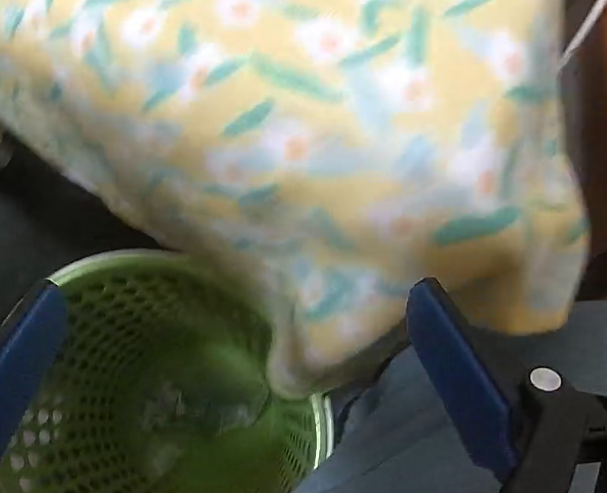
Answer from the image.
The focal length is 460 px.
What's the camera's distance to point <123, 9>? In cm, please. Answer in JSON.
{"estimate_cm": 13}
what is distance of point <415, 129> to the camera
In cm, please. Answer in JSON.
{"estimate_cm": 11}
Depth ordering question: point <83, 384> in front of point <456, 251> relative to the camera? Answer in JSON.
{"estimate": false}
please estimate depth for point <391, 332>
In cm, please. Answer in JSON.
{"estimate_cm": 16}
